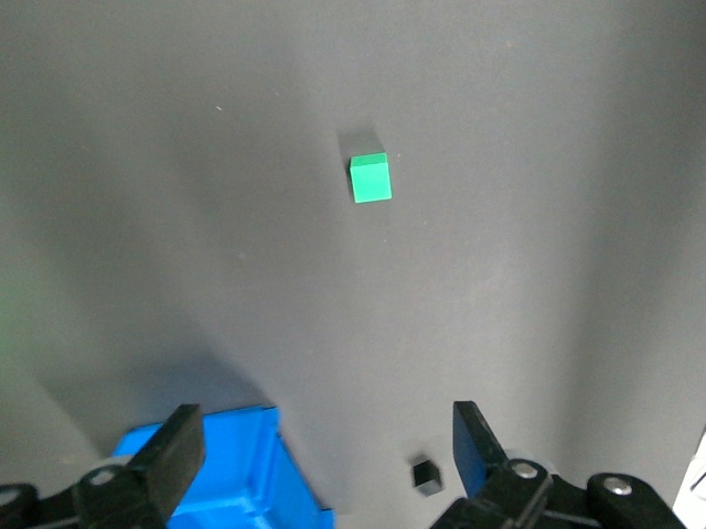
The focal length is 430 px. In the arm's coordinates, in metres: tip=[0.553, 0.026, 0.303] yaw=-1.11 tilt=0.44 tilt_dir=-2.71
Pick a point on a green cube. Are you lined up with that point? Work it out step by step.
Green cube: at (368, 170)
Going straight down, the gripper lands at: (348, 177)
Offset right in the picture ≈ 0.020 m
Offset up in the picture ≈ 0.017 m
Picture right, in the arm's axes = (cos(yaw), sin(yaw)) = (cos(-1.11), sin(-1.11)) = (0.445, -0.896)
Picture up, in the arm's axes = (-sin(yaw), cos(yaw)) = (0.896, 0.445)
Move = offset right × picture right + offset up × picture up = 0.020 × (0.445, -0.896) + 0.017 × (0.896, 0.445) = (0.024, -0.010) m
Target = tip + move = (0.553, 0.026) + (0.024, -0.010) = (0.577, 0.016) m
Distance to move = √(0.024² + (-0.010)²) = 0.026 m
Lined up (within 0.02 m)? 0.026 ≥ 0.02, so no
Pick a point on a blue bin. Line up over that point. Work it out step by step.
Blue bin: at (248, 485)
Going straight down, the gripper lands at: (348, 177)
Offset right in the picture ≈ -0.123 m
Offset up in the picture ≈ -0.326 m
Picture right, in the arm's axes = (cos(yaw), sin(yaw)) = (cos(-1.11), sin(-1.11)) = (0.445, -0.896)
Picture up, in the arm's axes = (-sin(yaw), cos(yaw)) = (0.896, 0.445)
Move = offset right × picture right + offset up × picture up = -0.123 × (0.445, -0.896) + (-0.326) × (0.896, 0.445) = (-0.347, -0.035) m
Target = tip + move = (0.553, 0.026) + (-0.347, -0.035) = (0.206, -0.009) m
Distance to move = √((-0.347)² + (-0.035)²) = 0.349 m
Lined up already (within 0.02 m)? 0.349 ≥ 0.02, so no
